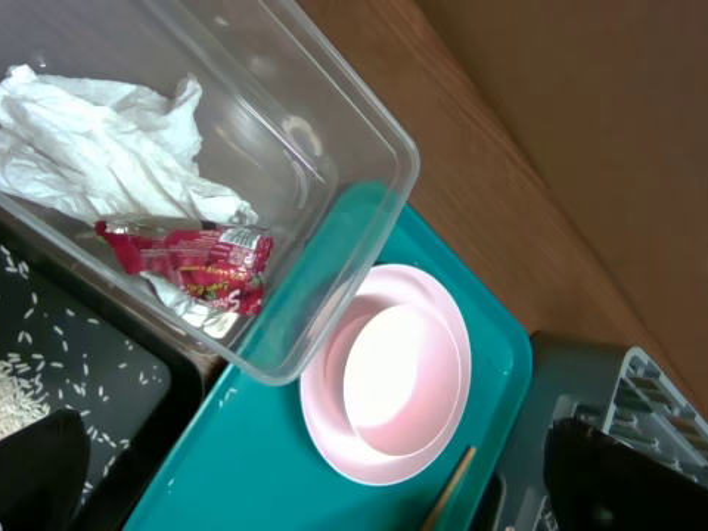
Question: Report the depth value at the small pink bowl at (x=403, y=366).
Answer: Relative to the camera, the small pink bowl at (x=403, y=366) sits at a depth of 43.6 cm.

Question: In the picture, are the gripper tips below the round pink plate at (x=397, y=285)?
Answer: Yes.

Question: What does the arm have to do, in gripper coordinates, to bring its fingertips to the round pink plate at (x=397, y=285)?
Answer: Using the gripper's own axes, the move from the fingertips to the round pink plate at (x=397, y=285) is 6.8 cm to the right, 12.9 cm down and 30.4 cm forward.

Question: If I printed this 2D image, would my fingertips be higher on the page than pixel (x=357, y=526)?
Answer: Yes.

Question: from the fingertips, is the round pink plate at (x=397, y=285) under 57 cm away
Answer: Yes.

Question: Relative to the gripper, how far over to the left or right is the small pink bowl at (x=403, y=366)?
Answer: Taken left-right from the claw, the small pink bowl at (x=403, y=366) is located 7.6 cm to the right.

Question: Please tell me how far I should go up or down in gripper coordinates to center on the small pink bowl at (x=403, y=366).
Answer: The up/down offset of the small pink bowl at (x=403, y=366) from the tool axis, in the gripper frame, is 20.1 cm down.

